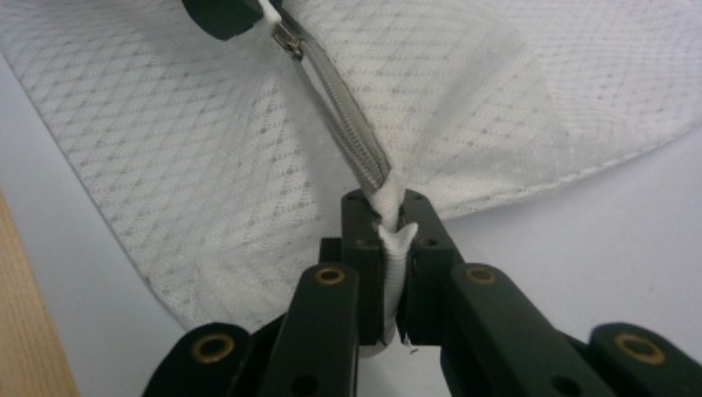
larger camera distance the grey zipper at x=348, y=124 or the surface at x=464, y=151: The surface at x=464, y=151
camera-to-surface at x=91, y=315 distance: 4.6 inches
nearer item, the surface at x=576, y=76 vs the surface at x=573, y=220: The surface at x=573, y=220
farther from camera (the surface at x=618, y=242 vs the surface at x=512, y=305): The surface at x=618, y=242
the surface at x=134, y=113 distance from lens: 5.7 inches
